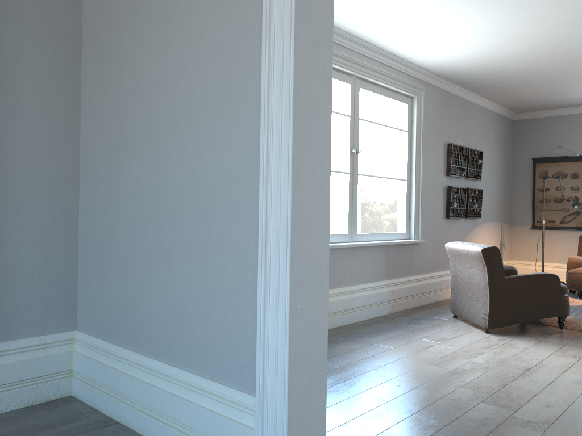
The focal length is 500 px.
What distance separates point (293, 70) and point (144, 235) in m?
1.16

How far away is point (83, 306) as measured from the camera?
2856 mm

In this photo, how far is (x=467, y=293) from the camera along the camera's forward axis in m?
4.89

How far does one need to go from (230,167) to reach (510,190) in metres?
7.26

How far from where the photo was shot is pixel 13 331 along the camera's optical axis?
2659 millimetres

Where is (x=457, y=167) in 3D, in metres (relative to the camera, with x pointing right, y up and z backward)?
(2.17, 0.61, -6.57)

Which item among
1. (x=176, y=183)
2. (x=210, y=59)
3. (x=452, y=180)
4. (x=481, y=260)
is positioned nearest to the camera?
(x=210, y=59)

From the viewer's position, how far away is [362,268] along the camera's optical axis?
5.07 metres

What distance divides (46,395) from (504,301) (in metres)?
3.70

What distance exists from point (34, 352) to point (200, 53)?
183cm

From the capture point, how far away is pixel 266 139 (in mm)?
1833

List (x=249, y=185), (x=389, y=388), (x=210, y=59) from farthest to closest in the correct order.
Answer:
(x=389, y=388)
(x=210, y=59)
(x=249, y=185)

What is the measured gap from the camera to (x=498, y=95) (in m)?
6.94

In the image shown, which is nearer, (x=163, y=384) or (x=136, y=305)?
(x=163, y=384)

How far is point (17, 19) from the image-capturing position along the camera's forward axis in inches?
104

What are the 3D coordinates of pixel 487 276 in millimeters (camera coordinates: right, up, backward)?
(1756, -550, -4506)

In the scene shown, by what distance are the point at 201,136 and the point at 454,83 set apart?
16.6 feet

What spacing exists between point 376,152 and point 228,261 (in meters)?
24.9

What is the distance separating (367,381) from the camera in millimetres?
3171

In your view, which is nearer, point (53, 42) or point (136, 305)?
point (136, 305)

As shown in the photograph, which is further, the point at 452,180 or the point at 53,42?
the point at 452,180

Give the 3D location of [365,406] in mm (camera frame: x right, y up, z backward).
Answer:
(409, -1052, -2757)

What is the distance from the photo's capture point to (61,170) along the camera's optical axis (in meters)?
2.83
